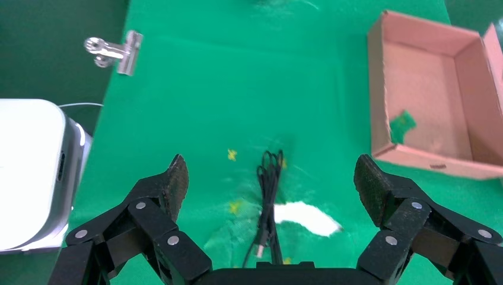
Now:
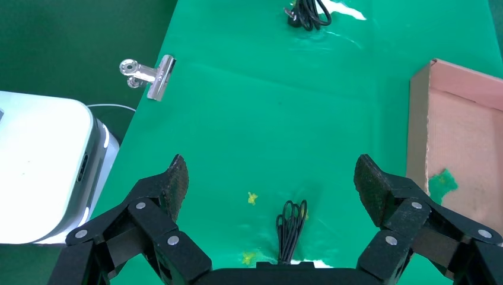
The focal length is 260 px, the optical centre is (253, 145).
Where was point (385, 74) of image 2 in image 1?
[343, 31]
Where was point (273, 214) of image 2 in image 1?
[253, 166]
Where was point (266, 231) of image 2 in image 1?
[248, 182]
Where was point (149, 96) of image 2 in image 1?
[120, 71]
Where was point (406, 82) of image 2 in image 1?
[363, 37]
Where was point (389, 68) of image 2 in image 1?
[346, 26]
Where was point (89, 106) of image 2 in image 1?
[60, 106]
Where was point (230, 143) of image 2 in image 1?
[205, 107]
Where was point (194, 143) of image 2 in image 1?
[170, 111]
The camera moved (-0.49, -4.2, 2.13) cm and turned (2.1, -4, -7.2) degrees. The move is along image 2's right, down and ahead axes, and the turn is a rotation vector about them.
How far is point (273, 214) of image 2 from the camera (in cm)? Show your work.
In image 1: (253, 166)
Lens distortion: small
Corrected for the turn = (253, 166) rotated by (-2.1, 4, 7.2) degrees = (268, 177)
Disparity in y = 177 − 214 = -37 px
Pixels from centre = 177 − 145 = 32 px
Depth = (focal length × move down − pixels from centre × move ahead) / disparity = (260 × (-4.2) − 32 × 2.13) / (-37) = (-1092 − 68.16) / (-37) = -1160.16 / (-37) = 31.4 cm
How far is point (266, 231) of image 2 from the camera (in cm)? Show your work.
In image 1: (248, 182)
Lens distortion: small
Corrected for the turn = (248, 182) rotated by (-2.1, 4, 7.2) degrees = (261, 192)
Disparity in y = 192 − 231 = -39 px
Pixels from centre = 192 − 145 = 47 px
Depth = (focal length × move down − pixels from centre × move ahead) / disparity = (260 × (-4.2) − 47 × 2.13) / (-39) = (-1092 − 100.11) / (-39) = -1192.11 / (-39) = 30.6 cm
